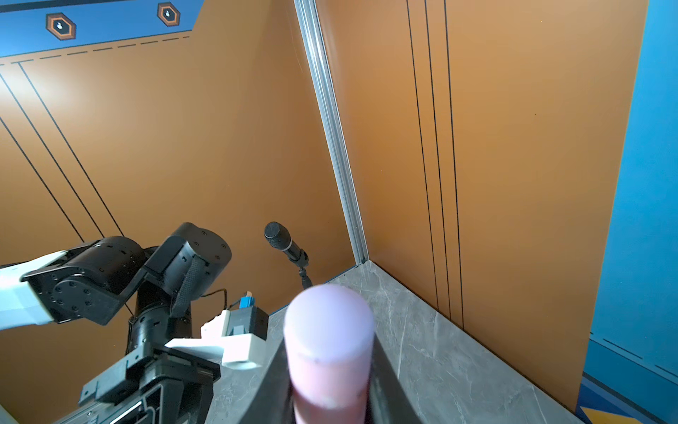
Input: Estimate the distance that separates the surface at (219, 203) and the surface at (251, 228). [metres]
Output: About 0.116 metres.
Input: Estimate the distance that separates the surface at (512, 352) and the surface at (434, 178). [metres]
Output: About 0.354 metres.
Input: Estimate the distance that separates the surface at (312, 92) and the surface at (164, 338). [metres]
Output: About 0.665 metres.
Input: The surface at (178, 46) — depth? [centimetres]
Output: About 55.9 centimetres.
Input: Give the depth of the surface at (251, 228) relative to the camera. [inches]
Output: About 28.7 inches.
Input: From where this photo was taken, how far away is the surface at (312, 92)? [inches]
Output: About 28.3 inches.
